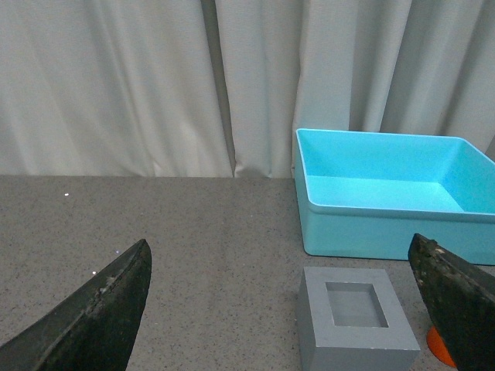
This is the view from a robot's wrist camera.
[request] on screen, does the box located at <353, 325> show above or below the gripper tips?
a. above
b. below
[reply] b
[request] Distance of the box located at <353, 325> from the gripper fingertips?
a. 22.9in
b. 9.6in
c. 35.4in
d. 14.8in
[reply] b
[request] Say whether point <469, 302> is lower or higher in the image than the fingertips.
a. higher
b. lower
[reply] b
